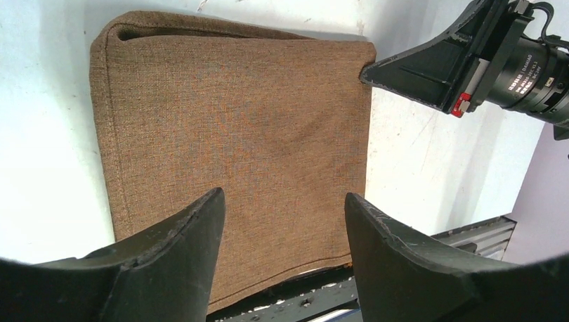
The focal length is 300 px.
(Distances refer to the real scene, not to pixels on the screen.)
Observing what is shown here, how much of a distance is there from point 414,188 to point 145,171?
1.152 ft

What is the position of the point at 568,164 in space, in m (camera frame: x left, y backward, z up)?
(-0.617, -0.645, -0.007)

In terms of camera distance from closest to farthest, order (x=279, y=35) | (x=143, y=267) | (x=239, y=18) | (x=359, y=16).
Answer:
(x=143, y=267)
(x=239, y=18)
(x=279, y=35)
(x=359, y=16)

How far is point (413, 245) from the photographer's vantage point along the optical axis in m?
0.081

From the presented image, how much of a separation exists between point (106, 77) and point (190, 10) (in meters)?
0.071

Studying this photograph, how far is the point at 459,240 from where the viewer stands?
567mm

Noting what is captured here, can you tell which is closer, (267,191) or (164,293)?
(164,293)

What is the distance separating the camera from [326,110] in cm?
28.8

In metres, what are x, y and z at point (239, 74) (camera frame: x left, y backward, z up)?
(0.034, -0.225, 0.064)

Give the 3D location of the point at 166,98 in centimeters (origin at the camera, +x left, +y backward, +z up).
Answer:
(7.9, -20.2, 4.2)

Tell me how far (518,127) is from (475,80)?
42.6 cm

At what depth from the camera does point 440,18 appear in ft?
1.131

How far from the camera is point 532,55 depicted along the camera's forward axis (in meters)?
0.239

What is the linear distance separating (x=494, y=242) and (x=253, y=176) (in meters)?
0.673

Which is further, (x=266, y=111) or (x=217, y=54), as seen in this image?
(x=266, y=111)

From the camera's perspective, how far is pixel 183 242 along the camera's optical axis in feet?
0.299

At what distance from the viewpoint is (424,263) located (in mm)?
65

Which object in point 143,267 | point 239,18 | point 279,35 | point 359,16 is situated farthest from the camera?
point 359,16

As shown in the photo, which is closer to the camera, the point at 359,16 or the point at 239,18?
the point at 239,18

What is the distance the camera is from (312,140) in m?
0.292

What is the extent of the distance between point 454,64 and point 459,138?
0.227m

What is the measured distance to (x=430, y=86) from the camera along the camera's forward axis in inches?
10.82

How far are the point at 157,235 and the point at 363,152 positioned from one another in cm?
27.2
